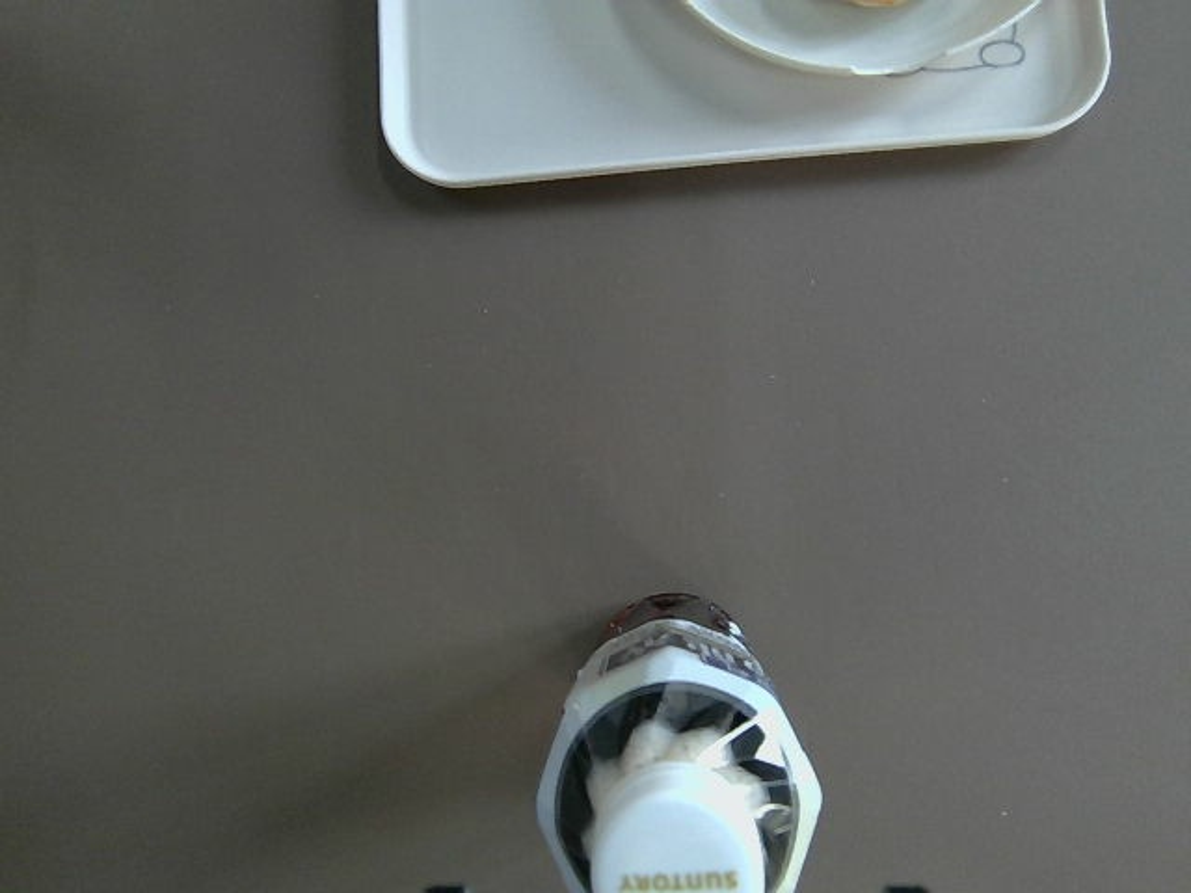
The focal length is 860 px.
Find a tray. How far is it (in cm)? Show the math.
Pixel: (503, 92)
Endpoints: (380, 93), (1098, 93)
Size in pixels = 1098 - 380 = 718 px
True size ≈ 30.4 cm
Depth = focal length × true size / size in pixels = 860 × 30.4 / 718 = 36.4 cm
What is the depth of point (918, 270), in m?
0.36
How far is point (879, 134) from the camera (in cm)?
36.7
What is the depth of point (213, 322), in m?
0.39
